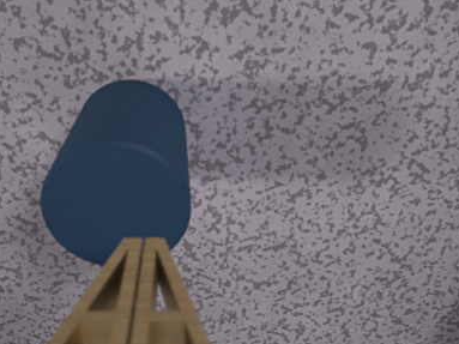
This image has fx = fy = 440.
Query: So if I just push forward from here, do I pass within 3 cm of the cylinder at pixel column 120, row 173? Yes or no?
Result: yes
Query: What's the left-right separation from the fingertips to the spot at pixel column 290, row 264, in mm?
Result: right: 64 mm
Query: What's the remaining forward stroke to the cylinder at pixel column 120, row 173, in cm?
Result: 3.0 cm
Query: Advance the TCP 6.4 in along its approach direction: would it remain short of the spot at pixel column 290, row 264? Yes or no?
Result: no
